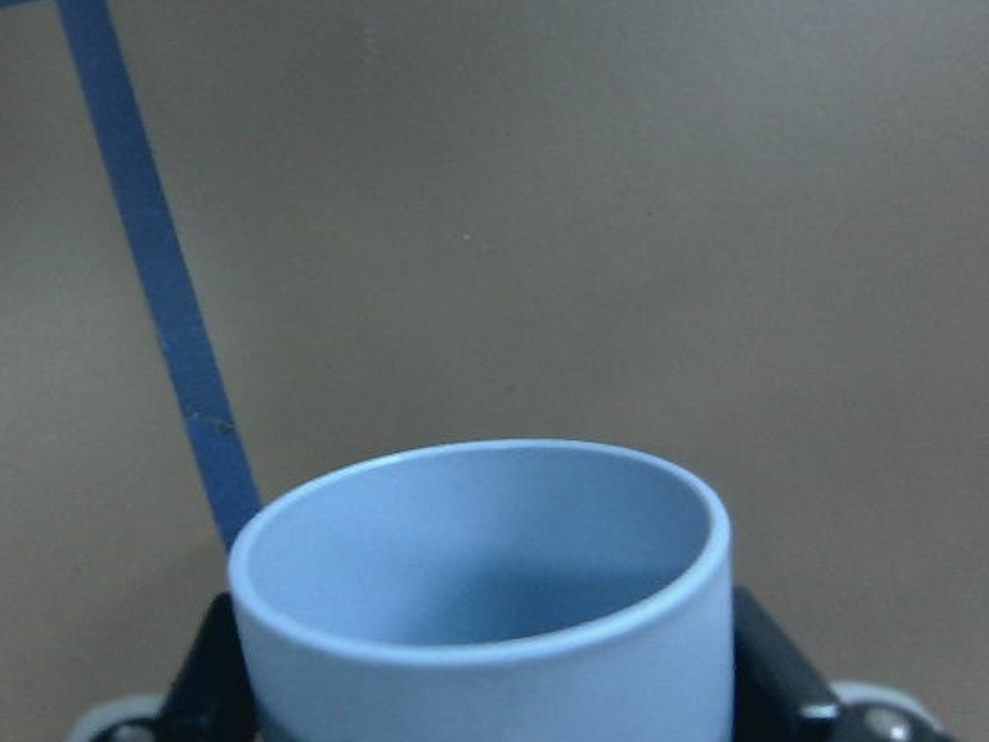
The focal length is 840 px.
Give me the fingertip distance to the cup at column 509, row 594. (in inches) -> 0.5 inches
